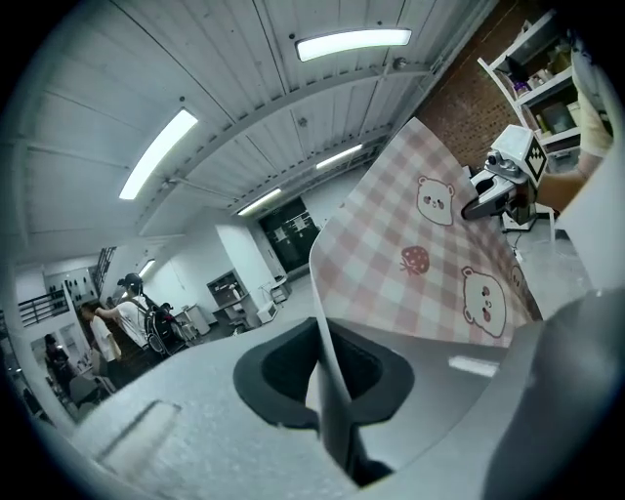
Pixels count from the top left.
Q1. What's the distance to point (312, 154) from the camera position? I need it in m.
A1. Estimated at 3.165 m.

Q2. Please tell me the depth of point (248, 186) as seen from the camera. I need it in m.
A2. 3.050 m or so.

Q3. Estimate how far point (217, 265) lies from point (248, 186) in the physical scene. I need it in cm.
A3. 188.9 cm or so.

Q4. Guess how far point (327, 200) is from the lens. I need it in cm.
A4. That's 450.6 cm.

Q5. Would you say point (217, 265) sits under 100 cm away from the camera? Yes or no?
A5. No

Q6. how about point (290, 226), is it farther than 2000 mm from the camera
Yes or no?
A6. Yes

